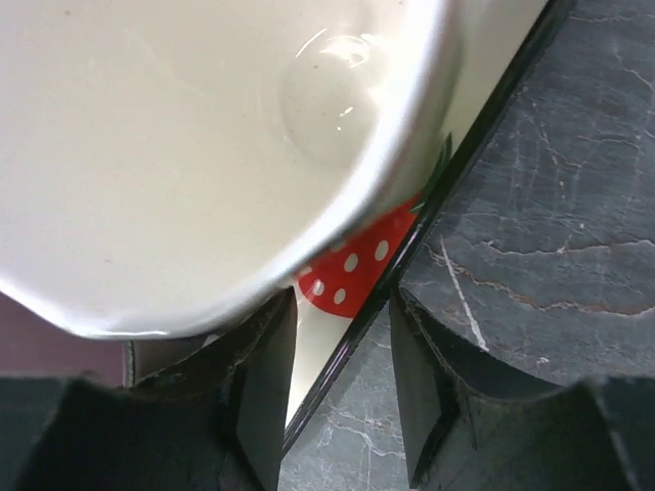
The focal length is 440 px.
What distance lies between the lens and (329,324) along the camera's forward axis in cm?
16.7

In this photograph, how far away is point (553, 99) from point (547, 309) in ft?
0.226

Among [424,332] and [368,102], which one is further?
[368,102]

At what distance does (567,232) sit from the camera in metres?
0.141

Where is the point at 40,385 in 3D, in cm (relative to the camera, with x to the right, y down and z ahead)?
(-2.3, 1.1, 3.6)

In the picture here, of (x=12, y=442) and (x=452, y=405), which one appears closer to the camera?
(x=12, y=442)

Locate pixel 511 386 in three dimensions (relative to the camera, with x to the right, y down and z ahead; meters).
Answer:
(0.029, 0.022, 0.068)

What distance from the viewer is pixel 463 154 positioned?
142 mm

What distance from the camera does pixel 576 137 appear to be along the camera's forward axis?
0.444ft

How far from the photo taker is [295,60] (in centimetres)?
14.3

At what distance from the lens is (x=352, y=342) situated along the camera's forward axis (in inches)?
6.33

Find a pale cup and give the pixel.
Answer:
(171, 133)

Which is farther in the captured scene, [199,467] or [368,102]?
[368,102]

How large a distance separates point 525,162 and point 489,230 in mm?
25

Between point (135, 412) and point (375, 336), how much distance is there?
0.439 feet

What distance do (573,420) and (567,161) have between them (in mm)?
124

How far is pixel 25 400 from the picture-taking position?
3.5 cm

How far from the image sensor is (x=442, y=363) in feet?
0.269
